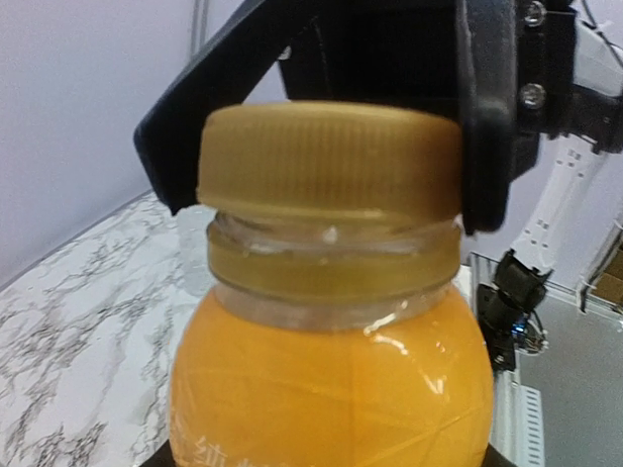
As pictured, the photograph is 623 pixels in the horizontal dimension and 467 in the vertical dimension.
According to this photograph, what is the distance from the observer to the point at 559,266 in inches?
24.31

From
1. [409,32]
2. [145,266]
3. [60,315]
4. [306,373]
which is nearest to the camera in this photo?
[306,373]

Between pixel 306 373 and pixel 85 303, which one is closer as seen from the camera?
pixel 306 373

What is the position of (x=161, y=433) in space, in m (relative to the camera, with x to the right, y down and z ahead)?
(-0.164, 0.214, 0.302)

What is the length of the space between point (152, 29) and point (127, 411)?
68.1 cm

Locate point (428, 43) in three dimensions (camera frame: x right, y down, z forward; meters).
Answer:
(0.036, -0.060, 0.092)

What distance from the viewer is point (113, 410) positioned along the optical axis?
30.7 cm

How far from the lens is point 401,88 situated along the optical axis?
10.3cm

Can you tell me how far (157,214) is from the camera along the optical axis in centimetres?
64.6

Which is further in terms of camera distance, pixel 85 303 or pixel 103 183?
pixel 103 183

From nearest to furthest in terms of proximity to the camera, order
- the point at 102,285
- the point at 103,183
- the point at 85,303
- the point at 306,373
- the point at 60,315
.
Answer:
the point at 306,373
the point at 60,315
the point at 85,303
the point at 102,285
the point at 103,183

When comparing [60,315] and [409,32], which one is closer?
[409,32]

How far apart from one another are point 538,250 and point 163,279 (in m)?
0.559

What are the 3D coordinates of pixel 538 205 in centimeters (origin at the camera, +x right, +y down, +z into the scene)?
(30.7, -3.9, 39.1)

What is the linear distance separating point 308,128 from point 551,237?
463 mm

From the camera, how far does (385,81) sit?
10.5 cm

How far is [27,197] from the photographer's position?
17.30 inches

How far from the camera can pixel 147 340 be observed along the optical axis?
15.77 inches

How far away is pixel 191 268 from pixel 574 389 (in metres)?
0.637

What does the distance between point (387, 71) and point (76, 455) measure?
42.5 cm

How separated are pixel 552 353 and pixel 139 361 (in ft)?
2.120

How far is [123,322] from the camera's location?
16.30 inches

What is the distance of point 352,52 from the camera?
0.104 m
